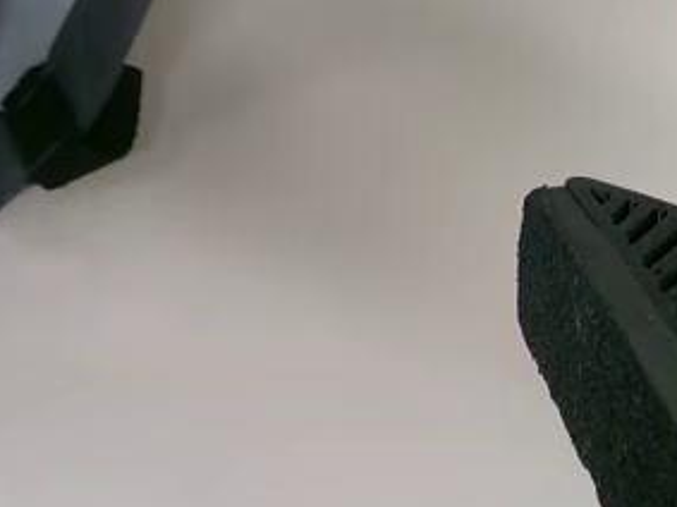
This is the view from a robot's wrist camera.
(1) How much distance separates the camera from the spot at pixel (345, 324)? I need it in inches.
Solution: 12.4 inches.
(2) How much distance separates the camera from the spot at pixel (183, 309)? I need it in inches.
Solution: 12.2 inches.
(3) How much distance separates the camera from the spot at pixel (326, 362)? I need it in inches.
Solution: 12.3 inches.
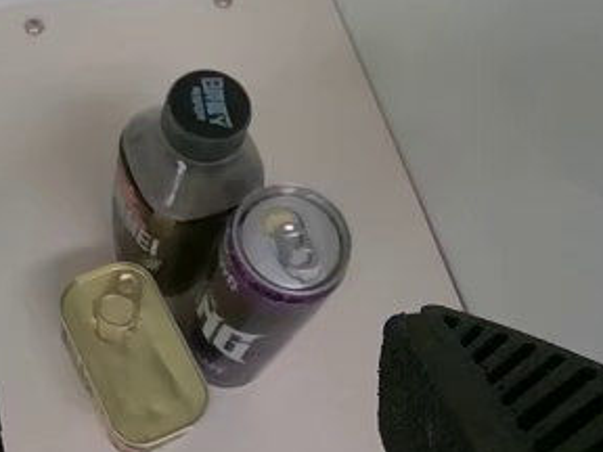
(4) How much distance separates the camera from the spot at pixel (317, 199)? I need it in inches.
Solution: 15.2 inches.
(5) How much distance separates the camera from the spot at pixel (417, 204)? I need it in inches.
Solution: 22.9 inches.
(6) How much distance separates the camera from the spot at pixel (21, 15)? I need it in inches.
Solution: 22.1 inches.
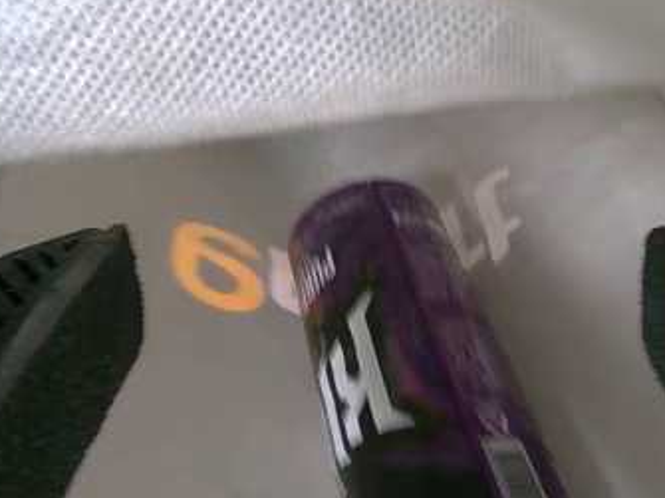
(7) How much distance separates the camera from the spot at pixel (320, 100)? I need it in inches.
Solution: 3.7 inches.
(8) How much distance separates the camera from the spot at pixel (100, 88)? I need it in inches.
Solution: 3.5 inches.
(9) How much distance separates the camera from the spot at pixel (396, 475)? I need it in inches.
Solution: 7.5 inches.
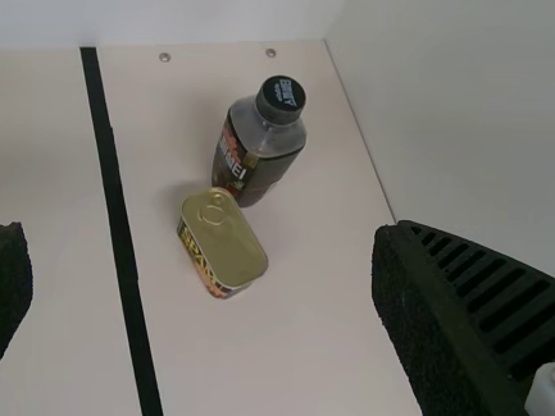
(10) How much distance separates the camera from the spot at pixel (55, 316)? I need it in inches.
Solution: 17.4 inches.
(11) How much distance separates the camera from the spot at pixel (76, 411)? I need it in inches.
Solution: 16.4 inches.
(12) How much distance separates the camera from the spot at pixel (542, 225)? I need it in inches.
Solution: 17.2 inches.
